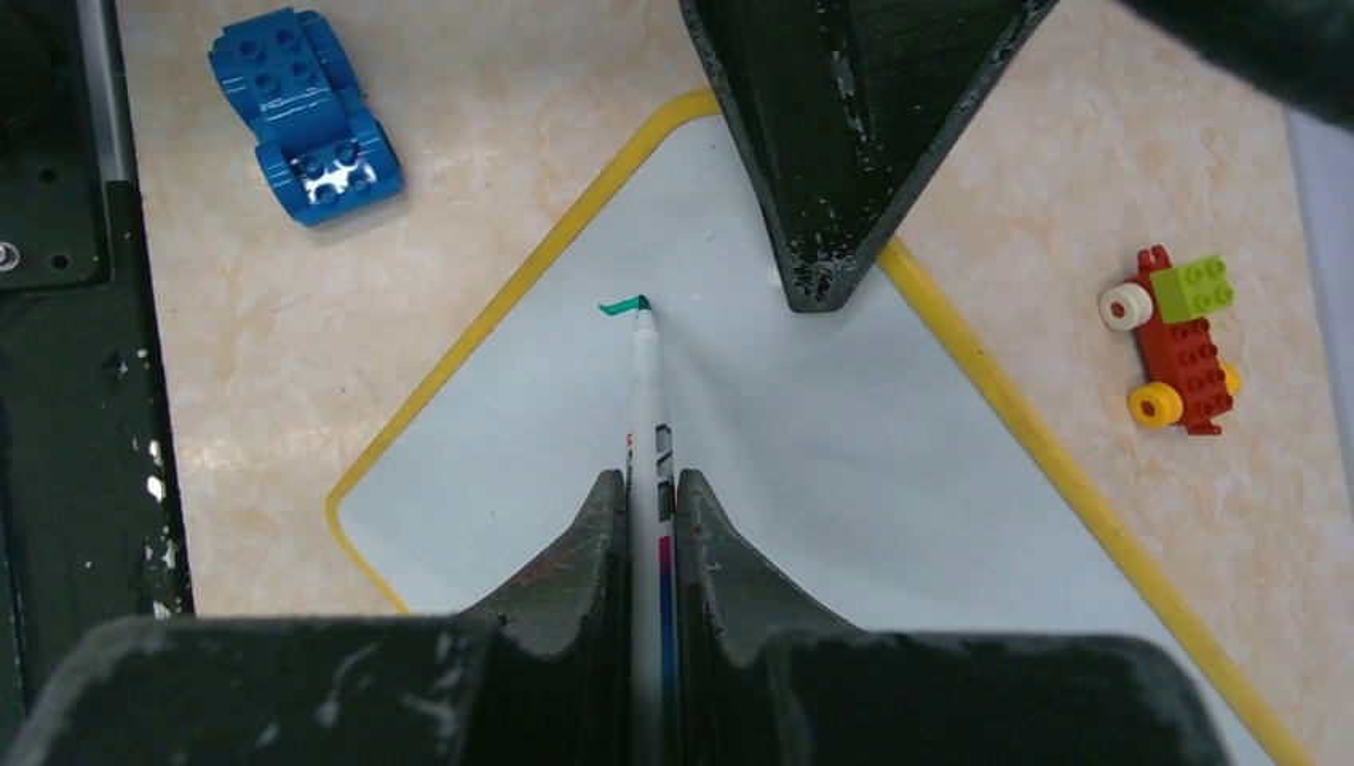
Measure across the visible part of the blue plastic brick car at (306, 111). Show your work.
True size ≈ 5.2 cm
Edge pixels: (258, 136), (358, 86)
Apparent size = √((358 - 258)² + (136 - 86)²) = 112 px
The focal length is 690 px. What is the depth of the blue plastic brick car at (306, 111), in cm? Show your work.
Depth = focal length × true size / apparent size = 690 × 5.2 / 112 = 32.0 cm
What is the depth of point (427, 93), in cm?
35.7
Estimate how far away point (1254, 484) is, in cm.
45.3
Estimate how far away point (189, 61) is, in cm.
33.4
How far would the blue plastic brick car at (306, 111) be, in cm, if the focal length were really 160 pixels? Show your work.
Depth = focal length × true size / apparent size = 160 × 5.2 / 112 = 7.4 cm
